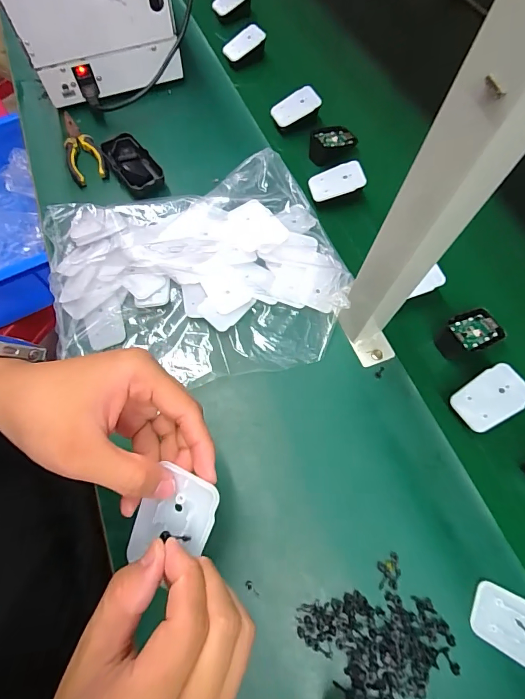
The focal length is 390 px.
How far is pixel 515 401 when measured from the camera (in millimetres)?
415

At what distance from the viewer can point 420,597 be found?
381mm

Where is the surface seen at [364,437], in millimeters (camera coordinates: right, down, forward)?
(101, 85, 424)

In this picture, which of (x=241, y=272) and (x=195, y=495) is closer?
(x=195, y=495)

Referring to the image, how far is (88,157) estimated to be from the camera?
0.54 m

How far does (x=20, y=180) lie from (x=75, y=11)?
14.21 inches

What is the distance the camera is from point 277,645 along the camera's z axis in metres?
0.36

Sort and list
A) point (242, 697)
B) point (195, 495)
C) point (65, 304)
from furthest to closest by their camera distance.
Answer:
point (65, 304) → point (242, 697) → point (195, 495)

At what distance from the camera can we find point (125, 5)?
469 mm

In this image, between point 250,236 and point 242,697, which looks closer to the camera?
point 242,697

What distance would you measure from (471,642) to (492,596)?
4.0 cm

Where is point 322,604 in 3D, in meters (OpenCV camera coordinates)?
(0.048, 0.216, 0.375)

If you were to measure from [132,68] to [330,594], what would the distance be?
0.71m

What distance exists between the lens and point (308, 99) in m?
0.55

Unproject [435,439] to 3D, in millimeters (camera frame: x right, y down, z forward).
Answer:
(171, 86, 425)

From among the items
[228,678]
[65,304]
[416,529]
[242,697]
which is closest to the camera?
[228,678]

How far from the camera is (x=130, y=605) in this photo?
207mm

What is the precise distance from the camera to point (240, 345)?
45.2cm

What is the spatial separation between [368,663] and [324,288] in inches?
13.50

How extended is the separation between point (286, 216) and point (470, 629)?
452 mm

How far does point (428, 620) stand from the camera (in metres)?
0.37

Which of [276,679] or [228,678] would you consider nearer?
[228,678]

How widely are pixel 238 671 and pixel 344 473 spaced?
8.97 inches
